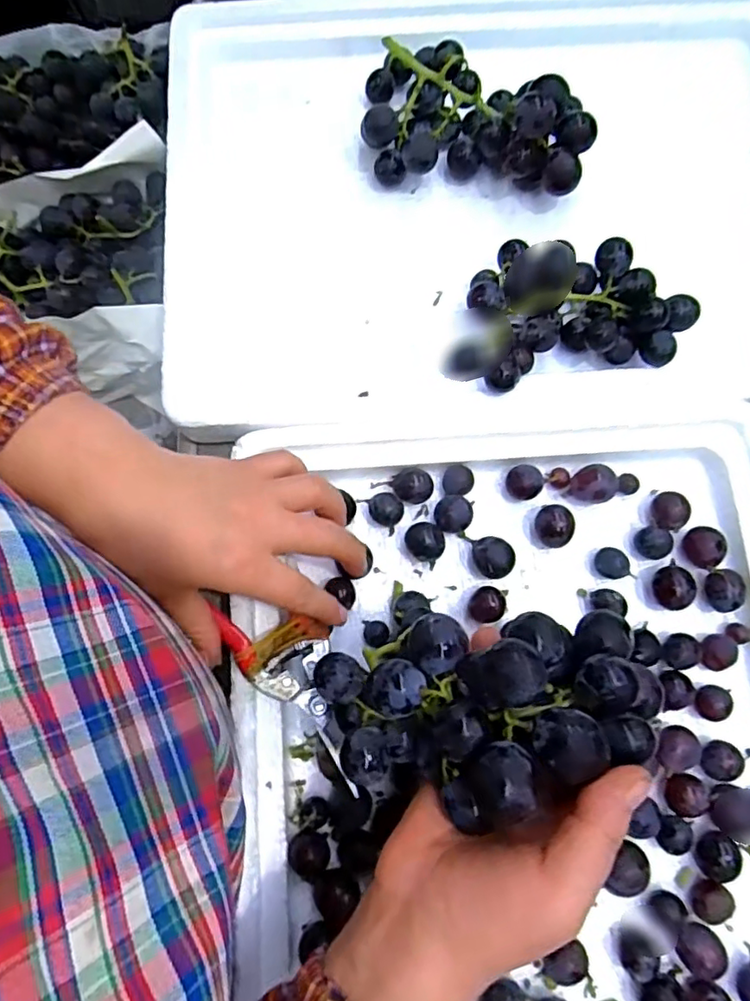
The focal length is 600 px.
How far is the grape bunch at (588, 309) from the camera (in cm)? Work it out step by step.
Opposite edges: (470, 310), (699, 307)
Actual size: about 16.2 cm
Apparent size = sqrt((699 - 470)^2 + (310 - 307)^2) = 229 px
Depth = focal length * actual size / apparent size = 600 * 16.2 / 229 = 42.4 cm
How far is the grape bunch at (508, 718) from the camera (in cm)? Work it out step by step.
Opposite edges: (315, 684), (661, 709)
Actual size: about 15.5 cm
Apparent size = sqrt((661 - 315)^2 + (709 - 684)^2) = 347 px
Depth = focal length * actual size / apparent size = 600 * 15.5 / 347 = 26.8 cm
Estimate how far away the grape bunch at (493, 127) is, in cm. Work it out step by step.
Opposite edges: (361, 121), (597, 133)
Actual size: about 18.0 cm
Apparent size = sqrt((597 - 361)^2 + (133 - 121)^2) = 236 px
Depth = focal length * actual size / apparent size = 600 * 18.0 / 236 = 45.8 cm
